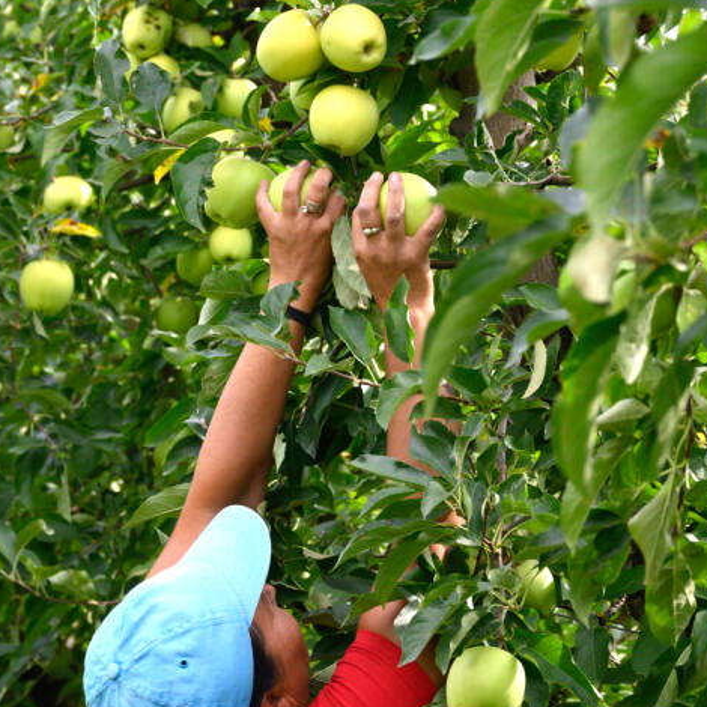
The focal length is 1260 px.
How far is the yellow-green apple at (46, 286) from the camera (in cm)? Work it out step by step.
Endpoints: (18, 286), (75, 286)
Actual size ≈ 10.8 cm
Size in pixels = 75 - 18 = 57 px
Distance from the camera = focal length × actual size / size in pixels = 1260 × 10.8 / 57 = 238.7 cm
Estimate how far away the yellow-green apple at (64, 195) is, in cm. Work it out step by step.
Endpoints: (41, 195), (94, 195)
Actual size ≈ 9.9 cm
Size in pixels = 94 - 41 = 53 px
Distance from the camera = focal length × actual size / size in pixels = 1260 × 9.9 / 53 = 235.4 cm
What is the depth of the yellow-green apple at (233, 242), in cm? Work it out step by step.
Endpoints: (207, 244), (253, 244)
Actual size ≈ 7.6 cm
Size in pixels = 253 - 207 = 46 px
Distance from the camera = focal length × actual size / size in pixels = 1260 × 7.6 / 46 = 208.2 cm
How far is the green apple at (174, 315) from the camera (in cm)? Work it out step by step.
Endpoints: (155, 315), (198, 315)
Actual size ≈ 8.1 cm
Size in pixels = 198 - 155 = 43 px
Distance from the camera = focal length × actual size / size in pixels = 1260 × 8.1 / 43 = 237.3 cm
